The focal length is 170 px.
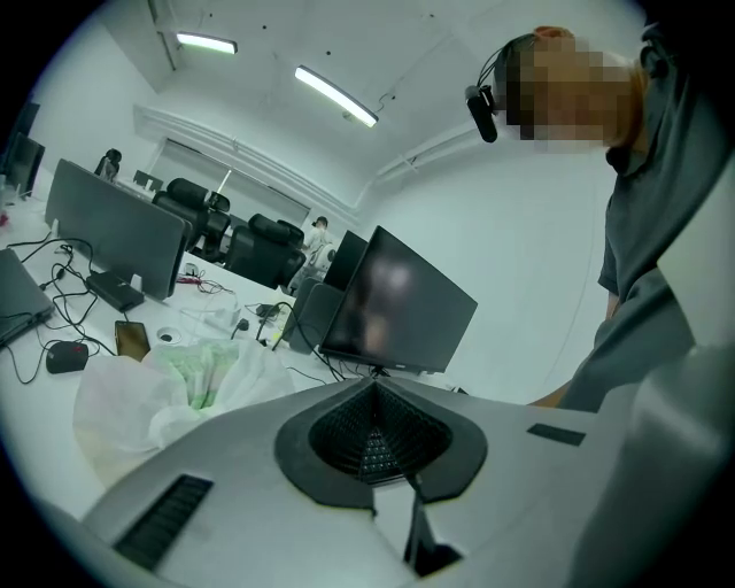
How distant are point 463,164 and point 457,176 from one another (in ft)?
0.704

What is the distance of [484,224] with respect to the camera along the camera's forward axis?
1.254 meters

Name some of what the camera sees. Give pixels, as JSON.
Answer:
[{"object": "desk", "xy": [41, 416]}]

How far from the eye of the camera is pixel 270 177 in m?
2.542

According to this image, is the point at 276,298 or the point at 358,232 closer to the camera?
the point at 276,298

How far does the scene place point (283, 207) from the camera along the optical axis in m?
2.952

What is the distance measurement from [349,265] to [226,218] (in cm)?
215.5

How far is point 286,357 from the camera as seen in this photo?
0.492m

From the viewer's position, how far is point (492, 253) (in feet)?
3.661

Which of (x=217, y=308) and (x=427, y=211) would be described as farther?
(x=427, y=211)

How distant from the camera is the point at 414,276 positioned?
501 millimetres

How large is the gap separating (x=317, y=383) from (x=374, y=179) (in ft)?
11.331

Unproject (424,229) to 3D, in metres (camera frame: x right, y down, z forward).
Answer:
(0.636, -0.746, 1.884)

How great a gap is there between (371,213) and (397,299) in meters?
3.244

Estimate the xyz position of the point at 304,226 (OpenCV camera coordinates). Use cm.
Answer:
(-125.9, -130.8, 315.3)

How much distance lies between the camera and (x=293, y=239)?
145.5 centimetres

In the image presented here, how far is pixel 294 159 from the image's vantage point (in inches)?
90.00

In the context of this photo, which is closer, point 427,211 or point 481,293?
point 481,293
